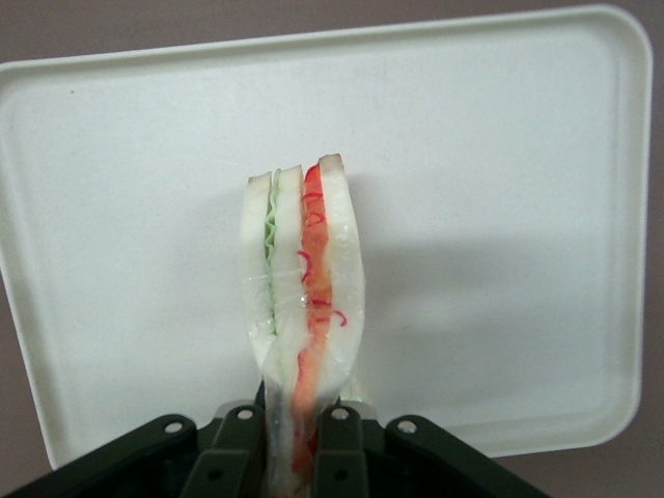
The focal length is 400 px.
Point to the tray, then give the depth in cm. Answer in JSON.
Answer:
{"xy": [498, 208], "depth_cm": 24.3}

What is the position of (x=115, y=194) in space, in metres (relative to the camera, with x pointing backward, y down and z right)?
(-0.236, -0.035, -0.129)

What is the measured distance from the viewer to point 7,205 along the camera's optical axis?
0.768 feet

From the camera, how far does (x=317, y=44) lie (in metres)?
0.225

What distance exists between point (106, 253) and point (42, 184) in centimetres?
5.3

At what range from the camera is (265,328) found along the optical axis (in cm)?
15.1

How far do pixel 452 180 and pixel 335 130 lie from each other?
75 mm

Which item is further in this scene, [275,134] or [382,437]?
[275,134]

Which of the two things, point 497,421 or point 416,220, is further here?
point 497,421

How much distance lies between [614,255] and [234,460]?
258 millimetres

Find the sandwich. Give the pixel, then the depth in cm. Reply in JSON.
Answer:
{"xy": [305, 301], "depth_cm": 15.1}

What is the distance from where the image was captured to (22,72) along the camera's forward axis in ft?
0.733

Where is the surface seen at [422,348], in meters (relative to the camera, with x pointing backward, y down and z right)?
(-0.256, 0.060, 0.056)

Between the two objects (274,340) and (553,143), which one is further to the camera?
(553,143)

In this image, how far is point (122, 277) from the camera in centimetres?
24.5

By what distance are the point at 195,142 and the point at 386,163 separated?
0.112m

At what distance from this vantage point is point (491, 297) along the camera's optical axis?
25.2cm

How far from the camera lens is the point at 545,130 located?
0.774ft

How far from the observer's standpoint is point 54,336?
25.0cm
